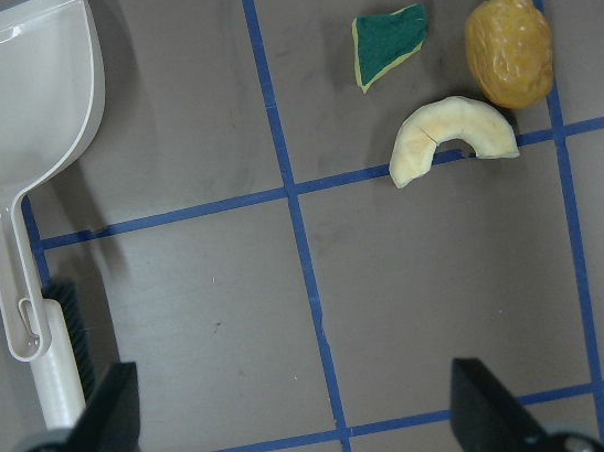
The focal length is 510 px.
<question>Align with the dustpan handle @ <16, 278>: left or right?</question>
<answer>Left.</answer>
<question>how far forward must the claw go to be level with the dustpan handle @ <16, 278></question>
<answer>243 mm.</answer>
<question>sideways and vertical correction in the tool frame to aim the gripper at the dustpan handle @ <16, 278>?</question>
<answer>Left 205 mm, then down 39 mm.</answer>
